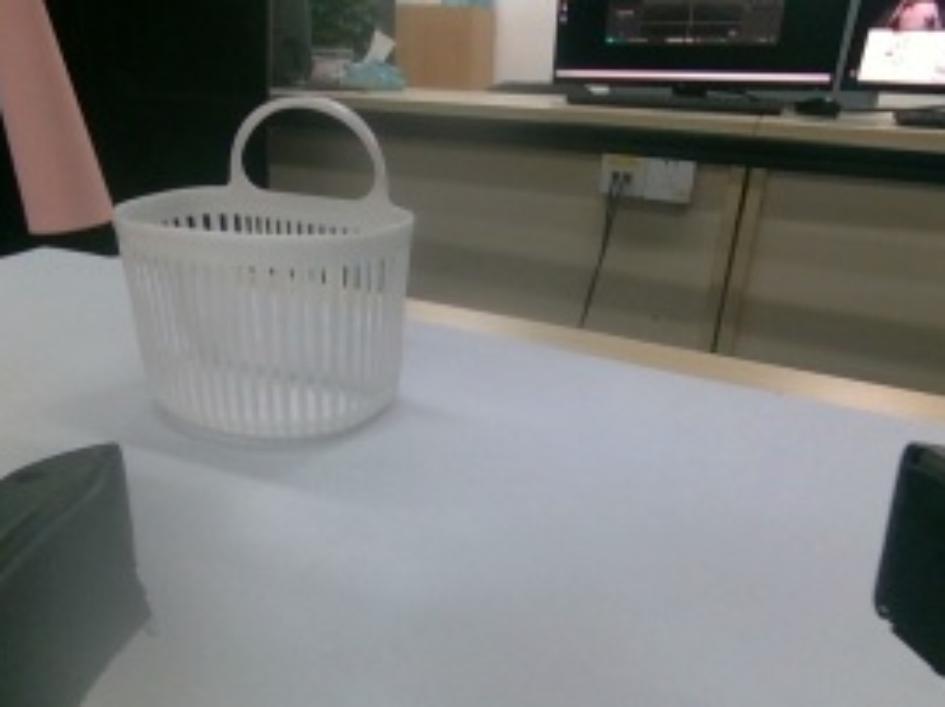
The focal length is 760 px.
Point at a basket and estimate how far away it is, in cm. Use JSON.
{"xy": [264, 330], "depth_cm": 31.7}
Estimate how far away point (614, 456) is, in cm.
33.8
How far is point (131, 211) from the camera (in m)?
0.363
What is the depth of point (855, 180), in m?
1.299
